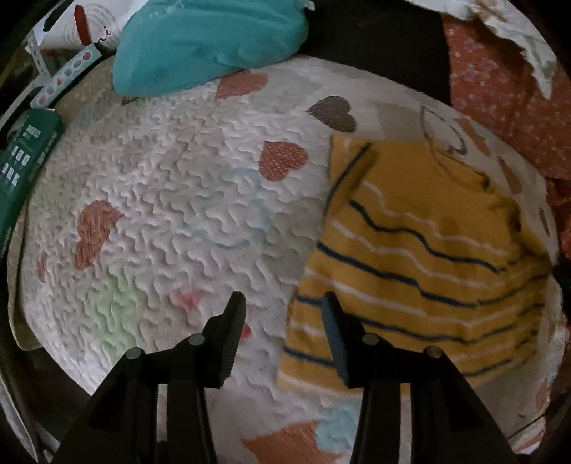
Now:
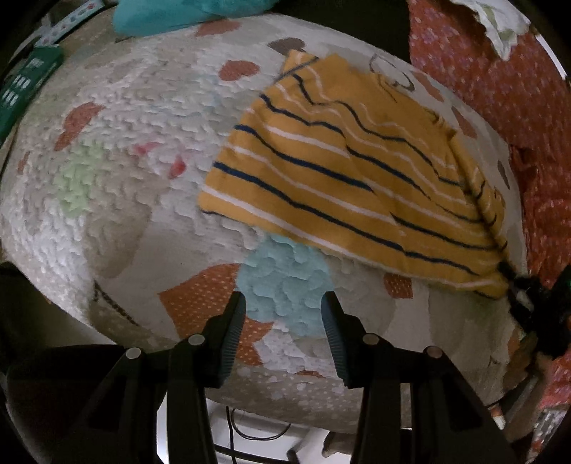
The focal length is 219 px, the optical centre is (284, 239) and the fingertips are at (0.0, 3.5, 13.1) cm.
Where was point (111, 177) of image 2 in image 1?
[160, 333]
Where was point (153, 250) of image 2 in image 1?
[232, 412]
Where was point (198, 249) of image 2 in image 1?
[278, 412]
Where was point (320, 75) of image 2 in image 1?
[380, 188]
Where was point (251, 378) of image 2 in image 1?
out of view
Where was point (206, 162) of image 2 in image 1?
[272, 323]
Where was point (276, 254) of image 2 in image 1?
[351, 408]
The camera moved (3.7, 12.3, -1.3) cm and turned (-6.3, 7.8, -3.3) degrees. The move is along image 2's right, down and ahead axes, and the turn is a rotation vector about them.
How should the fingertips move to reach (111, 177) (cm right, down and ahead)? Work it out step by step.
Match in image 1: (160, 333)
Lens distortion: too large to triangulate
Depth by eye ≈ 16.6 cm
Right of the camera ≈ -17.6 cm
Down from the camera ≈ -6.4 cm
Offset = (right, down, depth) − fingertips = (-17.6, -6.4, 16.6) − (0.0, 3.5, 13.1) = (-17.6, -9.9, 3.5) cm
If I closed now, would that point be between the fingertips? no
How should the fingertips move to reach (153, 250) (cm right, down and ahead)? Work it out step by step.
Match in image 1: (232, 412)
Lens distortion: too large to triangulate
Depth by eye ≈ 16.3 cm
Right of the camera ≈ -11.1 cm
Down from the camera ≈ 0.9 cm
Offset = (right, down, depth) − fingertips = (-11.1, 0.9, 16.3) − (0.0, 3.5, 13.1) = (-11.1, -2.6, 3.2) cm
If I closed now, would that point be between the fingertips? no
